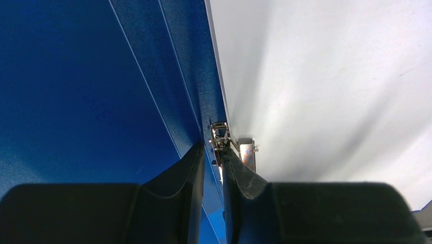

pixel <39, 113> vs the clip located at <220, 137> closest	pixel <39, 113>
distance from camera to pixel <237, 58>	11 cm
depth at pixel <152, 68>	10 cm
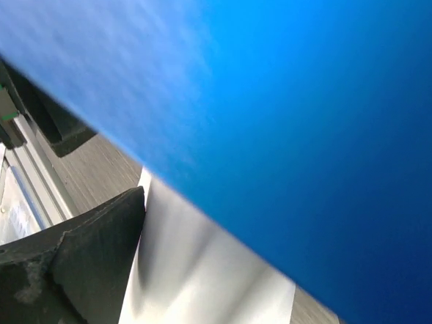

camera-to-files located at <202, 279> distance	18 cm
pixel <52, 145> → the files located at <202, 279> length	12 cm
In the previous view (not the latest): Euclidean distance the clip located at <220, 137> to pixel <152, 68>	6 cm
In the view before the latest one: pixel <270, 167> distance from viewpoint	18 cm
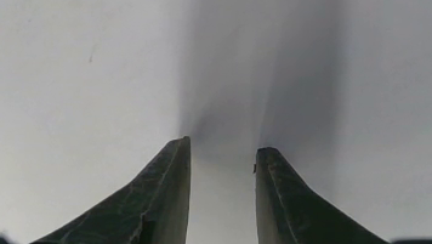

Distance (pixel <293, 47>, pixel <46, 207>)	10 cm
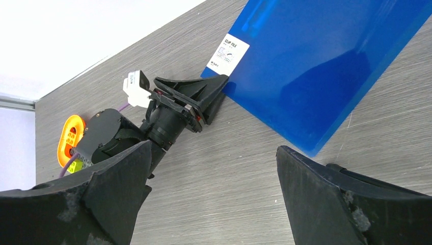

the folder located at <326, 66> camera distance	33 cm
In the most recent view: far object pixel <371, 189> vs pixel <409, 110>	pixel <409, 110>
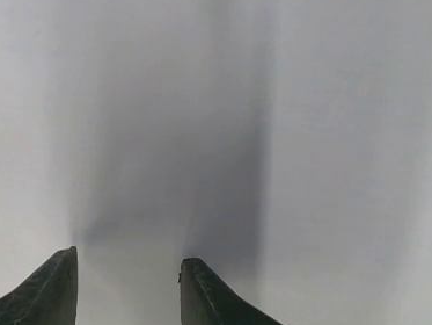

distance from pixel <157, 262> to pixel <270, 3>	8 cm
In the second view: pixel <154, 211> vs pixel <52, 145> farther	pixel <52, 145>
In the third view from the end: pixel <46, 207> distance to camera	18 cm
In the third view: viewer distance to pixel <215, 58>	14 cm
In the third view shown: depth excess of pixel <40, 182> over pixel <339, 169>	3 cm
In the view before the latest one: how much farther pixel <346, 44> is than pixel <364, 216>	26 cm
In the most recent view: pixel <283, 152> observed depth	15 cm
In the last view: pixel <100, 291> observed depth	15 cm
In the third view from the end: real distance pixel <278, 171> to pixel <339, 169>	3 cm
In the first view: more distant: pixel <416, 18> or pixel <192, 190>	pixel <416, 18>
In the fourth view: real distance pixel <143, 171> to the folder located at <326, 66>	31 cm
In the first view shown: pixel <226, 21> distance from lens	10 cm
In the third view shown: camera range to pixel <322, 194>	15 cm
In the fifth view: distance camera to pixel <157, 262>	15 cm
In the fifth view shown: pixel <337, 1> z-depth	14 cm
